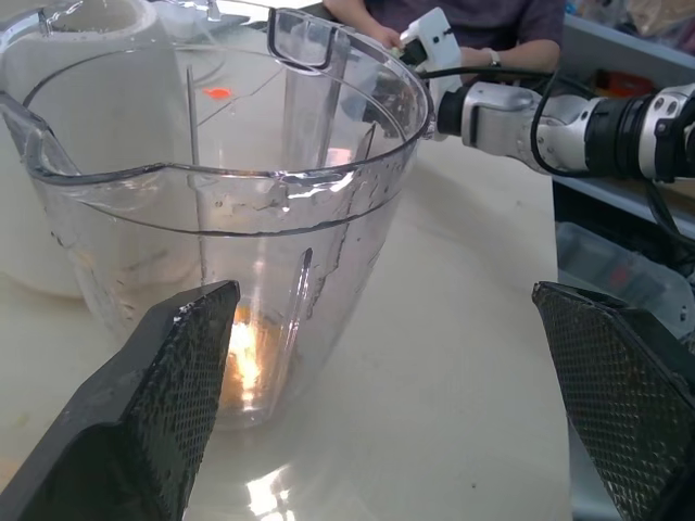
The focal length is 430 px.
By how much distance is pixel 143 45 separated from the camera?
0.16 metres

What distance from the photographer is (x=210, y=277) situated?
11.4cm

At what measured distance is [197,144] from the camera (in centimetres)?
20.4

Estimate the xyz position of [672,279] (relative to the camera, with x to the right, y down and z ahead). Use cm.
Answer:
(82.7, 4.2, 106.7)

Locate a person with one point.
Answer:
(468, 27)

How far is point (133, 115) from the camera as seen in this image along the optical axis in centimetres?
17.2

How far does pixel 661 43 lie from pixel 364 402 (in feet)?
4.84

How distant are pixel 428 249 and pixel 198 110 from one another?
237 mm

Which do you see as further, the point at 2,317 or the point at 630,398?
the point at 2,317

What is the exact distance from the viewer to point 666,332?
6.9 cm

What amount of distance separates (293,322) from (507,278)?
0.892ft

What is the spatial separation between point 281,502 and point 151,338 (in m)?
0.18

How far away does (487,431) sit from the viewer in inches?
10.24

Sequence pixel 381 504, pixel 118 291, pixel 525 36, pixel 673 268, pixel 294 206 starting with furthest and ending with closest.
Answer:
pixel 673 268 > pixel 525 36 > pixel 381 504 > pixel 118 291 > pixel 294 206

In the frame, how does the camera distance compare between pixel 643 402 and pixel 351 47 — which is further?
pixel 351 47

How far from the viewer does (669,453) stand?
0.197 feet

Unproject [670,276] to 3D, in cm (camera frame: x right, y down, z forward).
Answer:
(82.9, 3.4, 107.8)

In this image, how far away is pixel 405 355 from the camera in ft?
0.95
